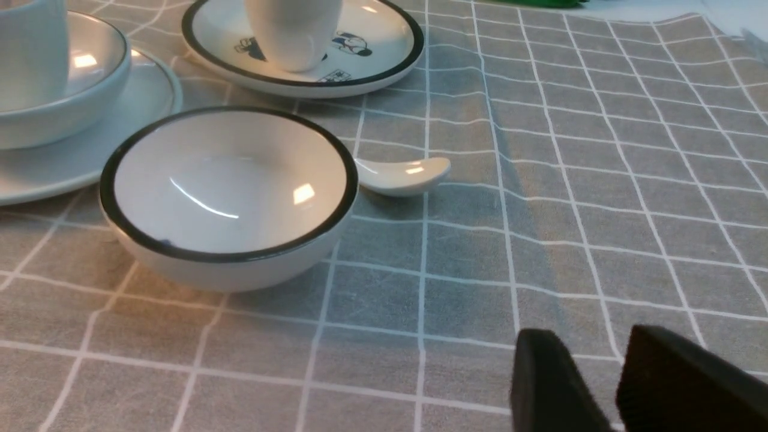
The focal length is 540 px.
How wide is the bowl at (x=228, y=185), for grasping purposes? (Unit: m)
0.108 m
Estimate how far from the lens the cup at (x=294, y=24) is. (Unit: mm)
383 mm
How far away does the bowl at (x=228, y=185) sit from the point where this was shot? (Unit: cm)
28.5 cm
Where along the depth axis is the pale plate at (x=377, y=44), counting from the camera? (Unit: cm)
46.3 cm
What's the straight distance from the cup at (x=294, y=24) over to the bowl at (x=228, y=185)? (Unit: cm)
15.6 cm
